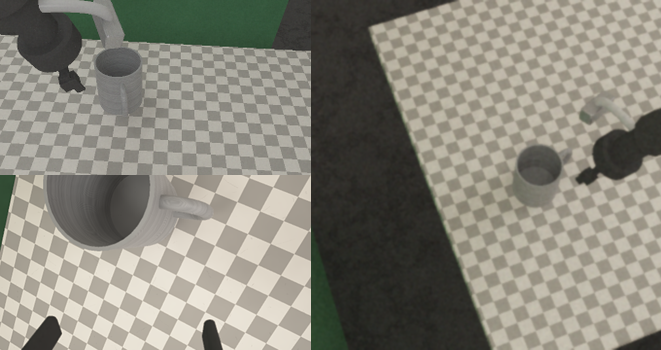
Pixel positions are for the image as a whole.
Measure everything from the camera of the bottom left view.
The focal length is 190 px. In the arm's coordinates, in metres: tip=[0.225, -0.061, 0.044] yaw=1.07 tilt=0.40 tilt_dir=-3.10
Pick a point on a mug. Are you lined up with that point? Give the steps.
Mug: pixel (112, 190)
Spot straight below the gripper: (176, 276)
Gap right in the picture ~ -0.072 m
Gap up in the picture ~ 0.094 m
Picture right, in the arm's axes = (cos(yaw), sin(yaw)) = (cos(1.07), sin(1.07)) = (0.480, 0.877)
Picture up, in the arm's axes = (-sin(yaw), cos(yaw)) = (-0.877, 0.480)
Move = gap right * picture right + gap up * picture up = -0.072 * (0.480, 0.877) + 0.094 * (-0.877, 0.480) = (-0.117, -0.018) m
New position = tip + move = (0.225, -0.061) + (-0.117, -0.018) = (0.108, -0.079) m
Distance to move = sqrt((-0.117)**2 + (-0.018)**2) = 0.118 m
Lined up (within 0.02 m)? 0.118 >= 0.02, so no
